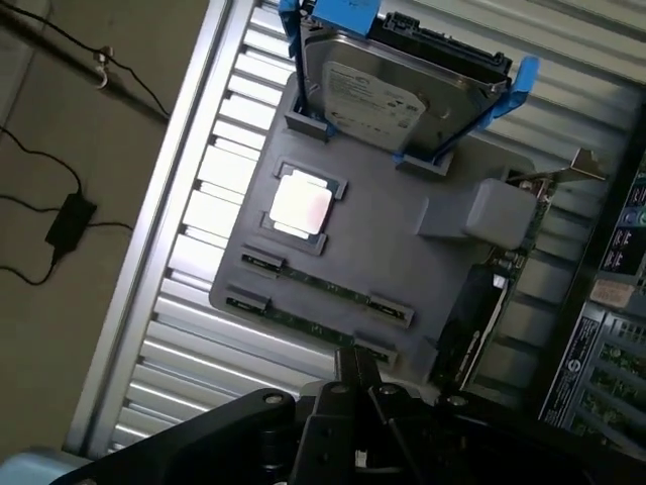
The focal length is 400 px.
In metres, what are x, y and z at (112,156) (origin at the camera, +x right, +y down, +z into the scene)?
(-0.619, -0.269, 1.165)

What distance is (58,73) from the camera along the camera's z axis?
1.162 metres

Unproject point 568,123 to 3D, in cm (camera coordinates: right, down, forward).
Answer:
(20.7, -10.4, 33.0)

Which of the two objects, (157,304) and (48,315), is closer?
(157,304)

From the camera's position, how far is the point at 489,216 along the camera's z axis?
0.625ft

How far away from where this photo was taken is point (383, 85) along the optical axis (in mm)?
209

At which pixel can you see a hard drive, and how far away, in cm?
[389, 95], 21.7 cm

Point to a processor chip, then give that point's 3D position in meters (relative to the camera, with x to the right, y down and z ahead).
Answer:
(300, 205), at (-0.017, -0.033, 0.314)

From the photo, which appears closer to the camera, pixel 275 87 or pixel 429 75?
pixel 429 75

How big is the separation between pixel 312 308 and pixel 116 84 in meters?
0.431

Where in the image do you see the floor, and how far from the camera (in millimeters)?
(76,354), 1205 millimeters

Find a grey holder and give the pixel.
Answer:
[404,218]

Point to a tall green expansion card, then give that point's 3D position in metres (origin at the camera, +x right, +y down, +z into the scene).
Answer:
(474, 313), at (0.101, 0.044, 0.263)

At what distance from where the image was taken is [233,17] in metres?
0.331

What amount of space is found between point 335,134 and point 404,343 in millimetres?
181

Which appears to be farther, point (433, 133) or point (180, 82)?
point (180, 82)

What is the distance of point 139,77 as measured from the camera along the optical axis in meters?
1.153

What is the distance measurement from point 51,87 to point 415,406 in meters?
1.439

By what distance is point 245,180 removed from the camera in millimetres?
334

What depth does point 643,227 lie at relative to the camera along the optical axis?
0.286 metres

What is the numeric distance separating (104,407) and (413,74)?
0.359 meters

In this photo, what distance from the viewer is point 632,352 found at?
279 millimetres
